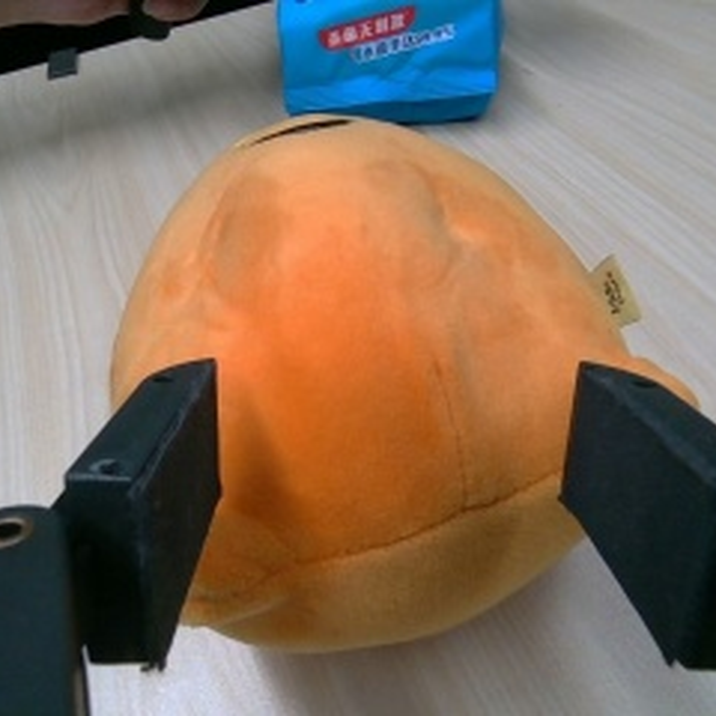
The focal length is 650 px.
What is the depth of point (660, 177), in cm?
29.6
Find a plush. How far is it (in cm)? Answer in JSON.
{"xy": [380, 293], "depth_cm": 9.8}
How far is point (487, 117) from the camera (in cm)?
35.1
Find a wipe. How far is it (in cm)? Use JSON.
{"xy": [386, 61], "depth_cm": 32.4}
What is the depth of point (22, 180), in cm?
36.2
